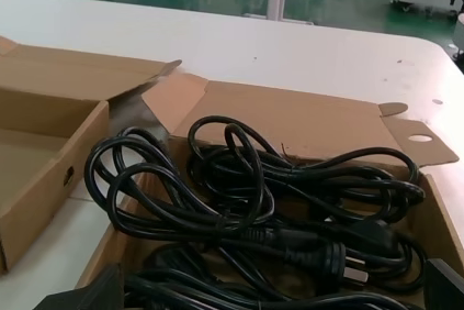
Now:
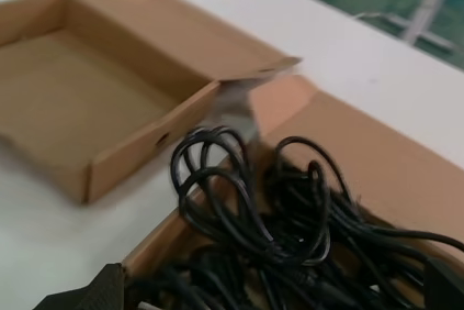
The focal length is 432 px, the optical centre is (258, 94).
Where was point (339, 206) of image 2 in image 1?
[269, 162]
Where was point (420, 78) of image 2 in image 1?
[294, 43]
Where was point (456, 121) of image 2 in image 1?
[338, 66]
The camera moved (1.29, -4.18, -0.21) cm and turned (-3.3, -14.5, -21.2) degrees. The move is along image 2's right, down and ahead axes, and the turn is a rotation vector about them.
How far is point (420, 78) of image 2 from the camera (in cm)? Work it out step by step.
Same point in image 1: (294, 43)
Lens distortion: small
Corrected for the turn = (294, 43) rotated by (3.3, 14.5, 21.2) degrees = (430, 53)
Parallax in y = 53 − 78 = -25 px
Pixels from centre = 53 − 94 = -41 px
Depth = (focal length × move down − pixels from centre × move ahead) ÷ parallax = (432 × (-4.18) − (-41) × (-0.21)) ÷ (-25) = (-1805.76 − 8.61) ÷ (-25) = -1814.37 ÷ (-25) = 72.6 cm
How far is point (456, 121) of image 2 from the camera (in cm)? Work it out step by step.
Same point in image 1: (338, 66)
Lens distortion: small
Corrected for the turn = (338, 66) rotated by (3.3, 14.5, 21.2) degrees = (467, 93)
Parallax in y = 93 − 121 = -28 px
Pixels from centre = 93 − 94 = -1 px
Depth = (focal length × move down − pixels from centre × move ahead) ÷ parallax = (432 × (-4.18) − (-1) × (-0.21)) ÷ (-28) = (-1805.76 − 0.21) ÷ (-28) = -1805.97 ÷ (-28) = 64.5 cm
